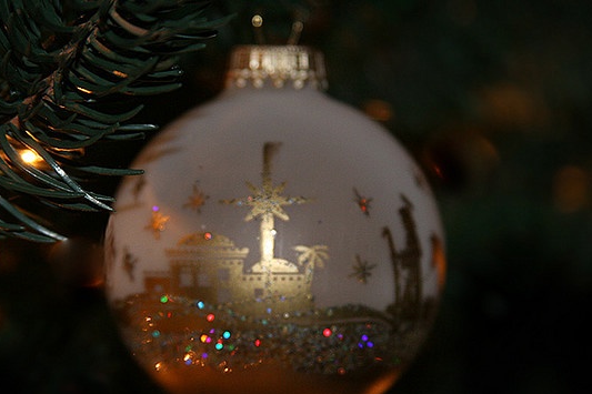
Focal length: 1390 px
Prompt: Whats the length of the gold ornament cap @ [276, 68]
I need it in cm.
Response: 2.0

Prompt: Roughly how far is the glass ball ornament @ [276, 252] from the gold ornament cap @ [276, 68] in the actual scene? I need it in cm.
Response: 4.7

